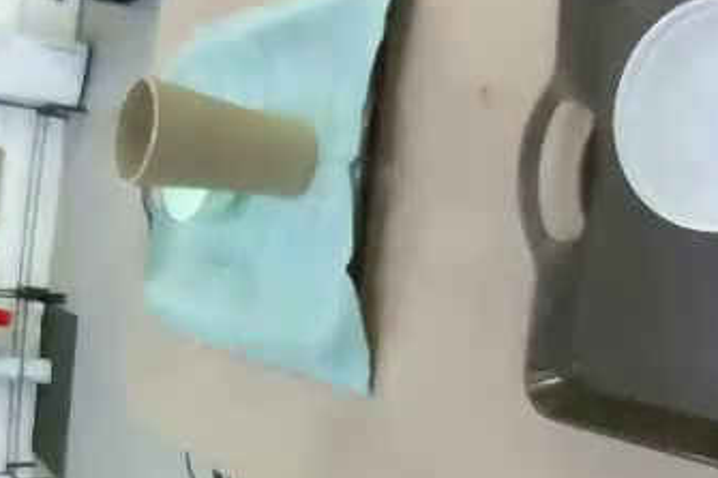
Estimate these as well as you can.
Prompt: Can I get the width of the tan-brown cup? Give it in cm. Leave out the unit.
Response: 7.2

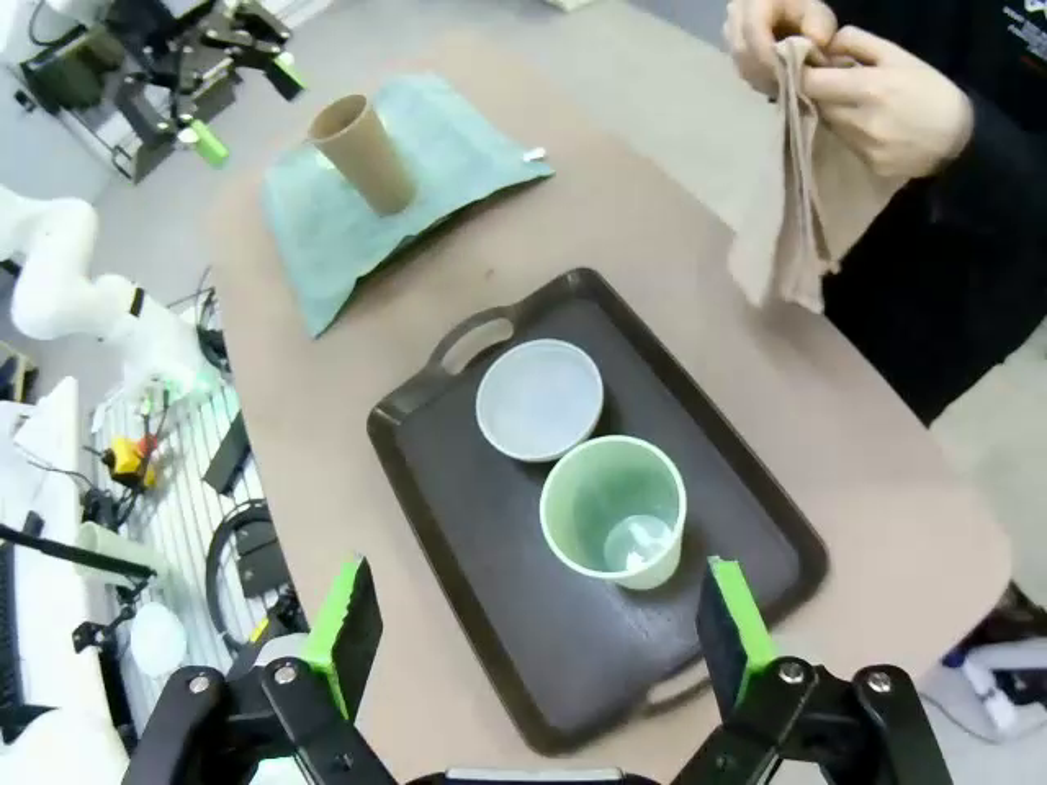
Prompt: Can I get the width of the dark tray? Give it in cm. Leave out the unit.
Response: 28.5

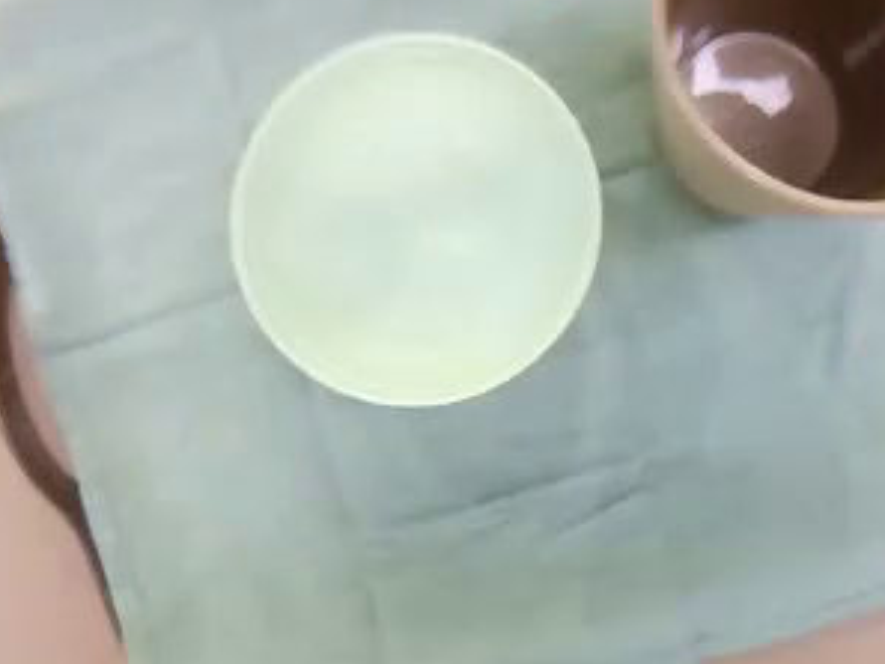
Prompt: Can I get the width of the light green bowl? Give it in cm. Leave out the unit.
Response: 11.6

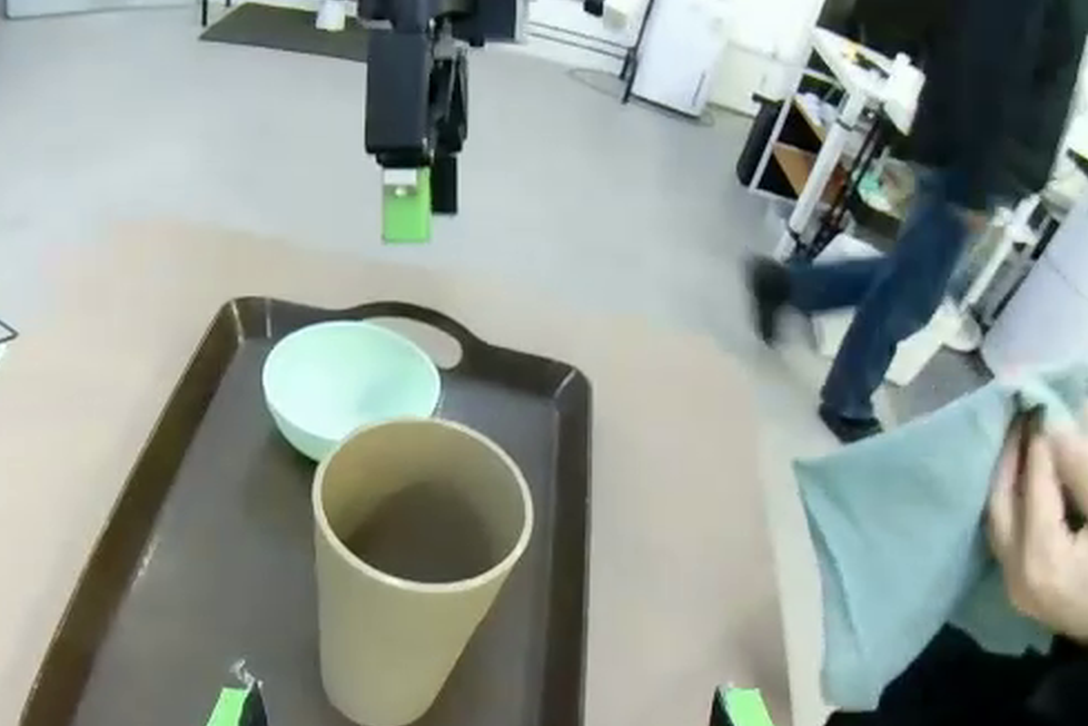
Prompt: Can I get the width of the tan cup? Give it in cm. Leave out the unit.
Response: 7.8

